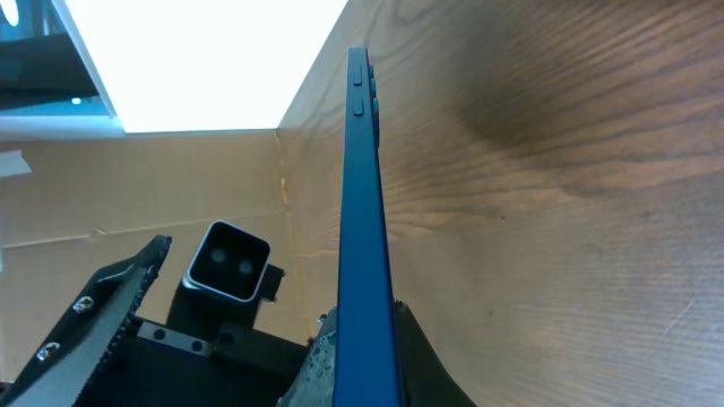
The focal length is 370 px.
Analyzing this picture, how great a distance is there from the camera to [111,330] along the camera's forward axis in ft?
0.39

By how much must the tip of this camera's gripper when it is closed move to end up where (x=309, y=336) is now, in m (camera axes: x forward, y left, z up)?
(0.819, 0.122, -0.301)

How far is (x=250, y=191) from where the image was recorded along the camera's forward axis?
3.040ft

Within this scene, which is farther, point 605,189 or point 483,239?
point 483,239

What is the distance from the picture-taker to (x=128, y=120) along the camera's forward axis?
2.660 feet

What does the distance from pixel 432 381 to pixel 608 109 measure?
234 millimetres

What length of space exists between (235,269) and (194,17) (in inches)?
17.82

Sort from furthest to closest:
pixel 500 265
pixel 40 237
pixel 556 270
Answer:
pixel 40 237
pixel 500 265
pixel 556 270

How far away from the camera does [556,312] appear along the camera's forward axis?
276 millimetres

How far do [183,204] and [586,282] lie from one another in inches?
32.50

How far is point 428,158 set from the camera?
1.309ft

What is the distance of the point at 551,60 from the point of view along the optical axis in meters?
0.26

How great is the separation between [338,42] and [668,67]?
0.45 m

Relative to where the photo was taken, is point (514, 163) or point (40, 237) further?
point (40, 237)

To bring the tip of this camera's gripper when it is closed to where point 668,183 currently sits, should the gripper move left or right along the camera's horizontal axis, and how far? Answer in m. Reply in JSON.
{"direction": "right", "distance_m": 0.172}

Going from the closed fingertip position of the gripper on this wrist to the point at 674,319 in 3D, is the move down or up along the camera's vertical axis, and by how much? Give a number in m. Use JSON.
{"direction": "down", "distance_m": 0.032}

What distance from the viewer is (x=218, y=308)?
0.22 m

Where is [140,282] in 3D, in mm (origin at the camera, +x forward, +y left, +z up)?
(118, 70, -26)

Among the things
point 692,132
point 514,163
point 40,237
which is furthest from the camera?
point 40,237

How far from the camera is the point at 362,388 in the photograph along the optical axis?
0.06m

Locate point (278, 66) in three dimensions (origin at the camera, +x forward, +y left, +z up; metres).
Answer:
(0.675, 0.147, 0.250)

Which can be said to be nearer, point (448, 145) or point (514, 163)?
point (514, 163)

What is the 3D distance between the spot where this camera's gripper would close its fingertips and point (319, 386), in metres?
0.03

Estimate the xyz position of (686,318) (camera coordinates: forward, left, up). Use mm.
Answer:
(202, -182, -65)

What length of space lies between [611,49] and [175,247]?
2.817 feet

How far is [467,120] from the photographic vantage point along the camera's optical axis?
336mm

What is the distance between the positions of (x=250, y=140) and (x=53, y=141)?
0.41 metres
